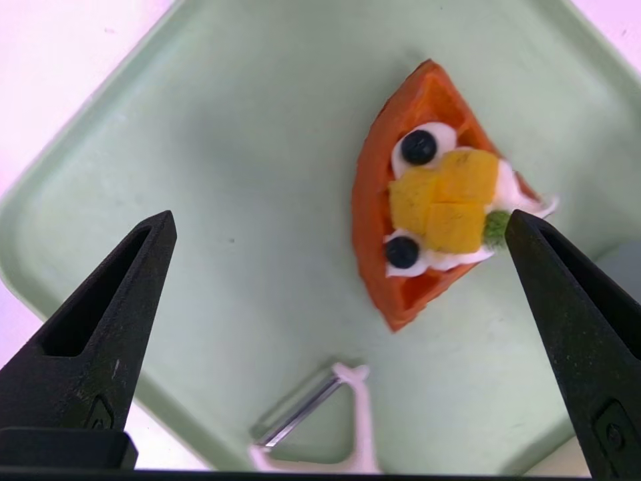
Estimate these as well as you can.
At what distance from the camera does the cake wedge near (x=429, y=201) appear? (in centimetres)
15.5 cm.
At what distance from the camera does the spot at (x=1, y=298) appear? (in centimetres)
20.6 cm.
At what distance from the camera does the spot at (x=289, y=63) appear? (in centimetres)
20.1 cm.
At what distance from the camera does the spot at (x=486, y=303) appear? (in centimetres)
21.5 cm.
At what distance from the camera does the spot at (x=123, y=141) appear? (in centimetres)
20.1 cm.
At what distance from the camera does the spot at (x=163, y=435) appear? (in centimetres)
21.5 cm.
